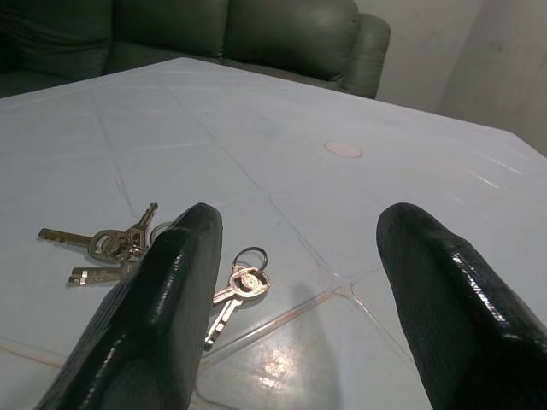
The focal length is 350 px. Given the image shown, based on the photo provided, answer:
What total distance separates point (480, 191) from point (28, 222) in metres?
0.45

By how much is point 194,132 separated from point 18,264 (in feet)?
0.80

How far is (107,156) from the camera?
0.30 m

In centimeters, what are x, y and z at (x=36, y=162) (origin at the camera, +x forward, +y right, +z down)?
(27.0, -18.7, -3.4)

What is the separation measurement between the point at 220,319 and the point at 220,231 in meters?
0.09

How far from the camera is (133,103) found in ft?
1.43

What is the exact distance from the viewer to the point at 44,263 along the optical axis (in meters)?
0.18

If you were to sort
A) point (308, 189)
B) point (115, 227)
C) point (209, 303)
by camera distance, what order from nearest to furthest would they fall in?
point (209, 303) < point (115, 227) < point (308, 189)

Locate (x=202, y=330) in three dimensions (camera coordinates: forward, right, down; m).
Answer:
(0.079, -0.016, 0.028)

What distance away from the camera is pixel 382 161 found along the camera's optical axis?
1.449ft

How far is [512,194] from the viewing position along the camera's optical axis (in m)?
0.44

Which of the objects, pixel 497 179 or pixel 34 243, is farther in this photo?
pixel 497 179

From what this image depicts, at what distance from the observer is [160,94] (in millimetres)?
494

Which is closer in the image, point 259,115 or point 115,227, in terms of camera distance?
point 115,227

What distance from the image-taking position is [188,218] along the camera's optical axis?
8.9 cm

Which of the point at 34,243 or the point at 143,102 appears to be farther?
the point at 143,102

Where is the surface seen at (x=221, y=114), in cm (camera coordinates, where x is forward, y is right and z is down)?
(47.4, -7.3, -12.5)

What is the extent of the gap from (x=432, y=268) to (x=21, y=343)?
164 millimetres

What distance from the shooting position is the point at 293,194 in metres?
0.31

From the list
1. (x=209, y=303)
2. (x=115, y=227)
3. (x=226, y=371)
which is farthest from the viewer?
(x=115, y=227)

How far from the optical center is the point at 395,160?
45.5 centimetres

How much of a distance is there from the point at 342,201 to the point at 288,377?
190mm
